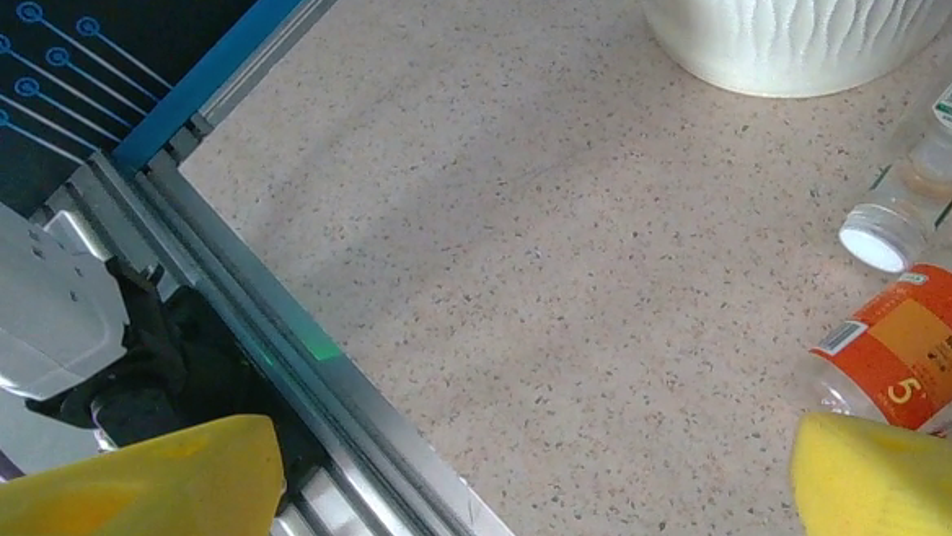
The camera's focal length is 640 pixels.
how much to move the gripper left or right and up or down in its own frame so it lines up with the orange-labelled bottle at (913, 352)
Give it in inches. You'd move 7.1 inches to the right and 4.7 inches down.
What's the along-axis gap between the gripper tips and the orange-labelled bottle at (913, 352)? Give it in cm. That'd be 16.9 centimetres.
